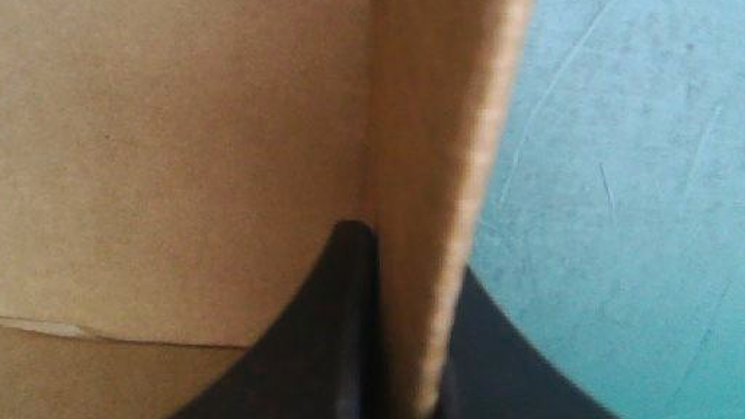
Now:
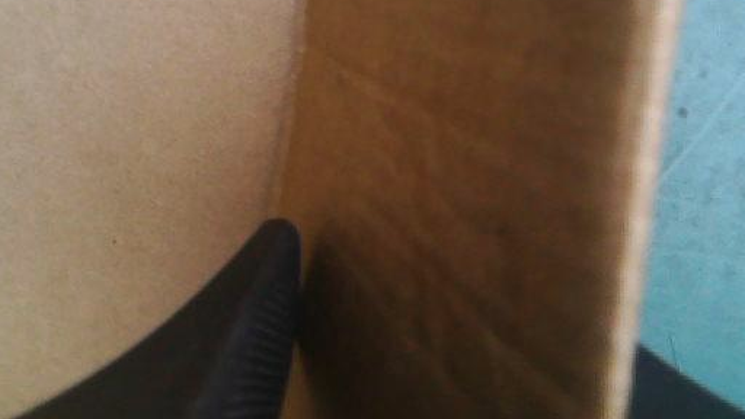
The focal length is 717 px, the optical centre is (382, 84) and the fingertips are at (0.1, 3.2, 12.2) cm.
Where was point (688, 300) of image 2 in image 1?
[614, 135]
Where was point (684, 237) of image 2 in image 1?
[608, 82]
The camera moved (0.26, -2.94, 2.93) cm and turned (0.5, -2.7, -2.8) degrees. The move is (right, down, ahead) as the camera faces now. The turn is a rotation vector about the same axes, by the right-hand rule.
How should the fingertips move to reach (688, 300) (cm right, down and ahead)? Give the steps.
Same point in image 1: (614, 135)
Lens distortion: small
With the camera's turn undone = (614, 135) rotated by (-0.5, 2.7, 2.8) degrees = (649, 154)
Disparity in y = 154 - 300 = -146 px
Pixels from centre = 154 - 84 = 70 px
Depth = (focal length * move down - pixels from centre * move ahead) / disparity = (717 * (-2.94) - 70 * 2.93) / (-146) = (-2107.98 - 205.1) / (-146) = -2313.08 / (-146) = 15.8 cm
Right of the camera = (x - centre x) * depth / focal length = (688 - 382) * 15.8 / 717 = 6.7 cm
Down from the camera = (y - centre y) * depth / focal length = (300 - 84) * 15.8 / 717 = 4.8 cm
From the fingertips = (right, down, depth) - fingertips = (6.7, 4.8, 15.8) - (0.1, 3.2, 12.2) = (6.6, 1.6, 3.6) cm
Between the fingers? no
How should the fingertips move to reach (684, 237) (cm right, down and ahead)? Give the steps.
Same point in image 1: (608, 82)
Lens distortion: small
With the camera's turn undone = (608, 82) rotated by (-0.5, 2.7, 2.8) degrees = (645, 100)
Disparity in y = 100 - 237 = -137 px
Pixels from centre = 100 - 84 = 16 px
Depth = (focal length * move down - pixels from centre * move ahead) / disparity = (717 * (-2.94) - 16 * 2.93) / (-137) = (-2107.98 - 46.88) / (-137) = -2154.86 / (-137) = 15.7 cm
Right of the camera = (x - centre x) * depth / focal length = (684 - 382) * 15.7 / 717 = 6.6 cm
Down from the camera = (y - centre y) * depth / focal length = (237 - 84) * 15.7 / 717 = 3.4 cm
From the fingertips = (right, down, depth) - fingertips = (6.6, 3.4, 15.7) - (0.1, 3.2, 12.2) = (6.5, 0.2, 3.5) cm
Between the fingers? no
